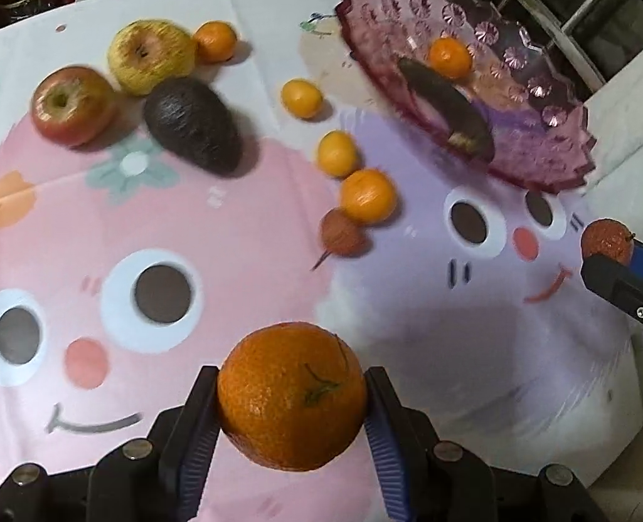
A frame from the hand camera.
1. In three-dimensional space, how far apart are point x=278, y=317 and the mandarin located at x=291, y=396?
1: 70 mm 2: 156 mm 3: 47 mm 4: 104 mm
2
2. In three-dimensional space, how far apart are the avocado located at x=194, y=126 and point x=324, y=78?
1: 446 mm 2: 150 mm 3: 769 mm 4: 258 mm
2
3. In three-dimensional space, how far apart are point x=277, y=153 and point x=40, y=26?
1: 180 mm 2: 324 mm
2
